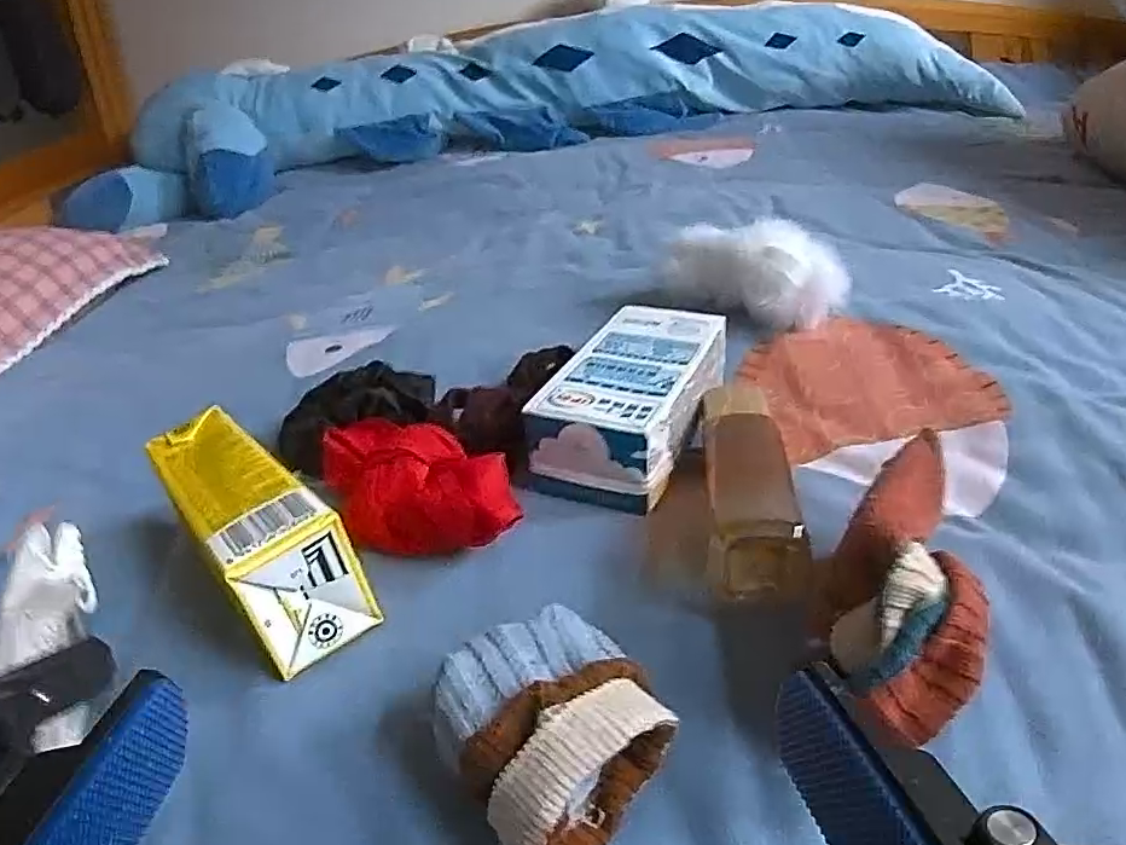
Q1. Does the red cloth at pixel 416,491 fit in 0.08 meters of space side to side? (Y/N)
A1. Y

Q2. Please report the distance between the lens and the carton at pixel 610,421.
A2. 0.262 meters

